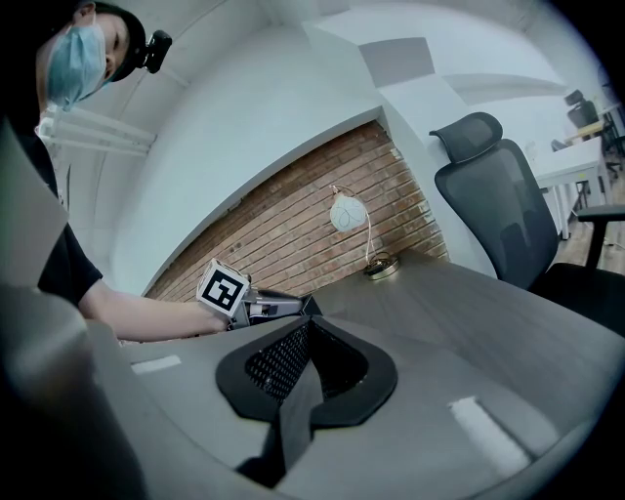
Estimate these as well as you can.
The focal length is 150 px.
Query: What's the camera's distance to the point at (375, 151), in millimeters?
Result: 646 millimeters
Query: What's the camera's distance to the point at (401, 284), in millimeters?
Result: 397 millimeters
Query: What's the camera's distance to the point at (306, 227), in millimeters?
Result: 770 millimeters
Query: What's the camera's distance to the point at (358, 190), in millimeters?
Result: 691 millimeters
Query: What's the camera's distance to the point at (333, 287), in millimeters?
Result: 695 millimeters
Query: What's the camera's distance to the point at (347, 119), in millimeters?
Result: 535 millimeters
